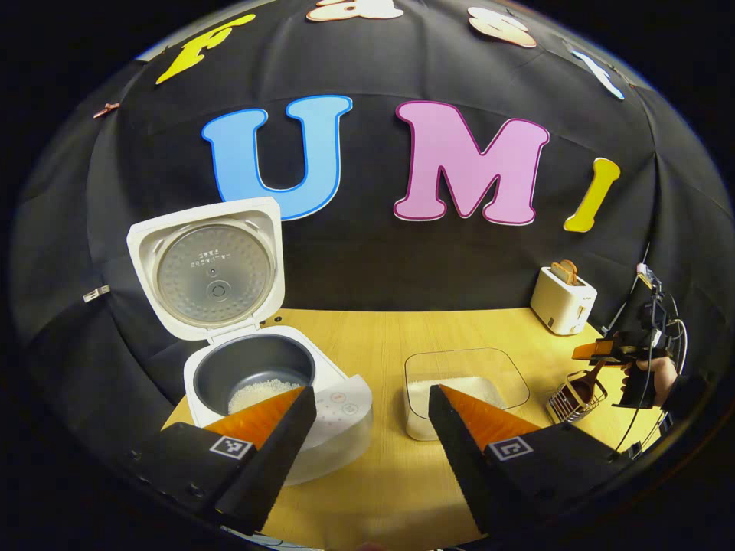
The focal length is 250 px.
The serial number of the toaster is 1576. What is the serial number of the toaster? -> The serial number of the toaster is 1576.
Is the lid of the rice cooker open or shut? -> The lid of the rice cooker is open.
Of the rice cooker at pixel [282, 383] and pixel [458, 337], which has the smaller depth? -> rice cooker at pixel [282, 383]
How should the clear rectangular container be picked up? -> It should be gripped gently by its side walls and kept level so that its contents do not spill.
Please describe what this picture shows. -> A wide-angle view past two gripper fingers shows a wooden table holding a white kitchen appliance with rice inside, a clear container, a toaster and a small basket, in front of a black cloth backdrop with large colourful letters.
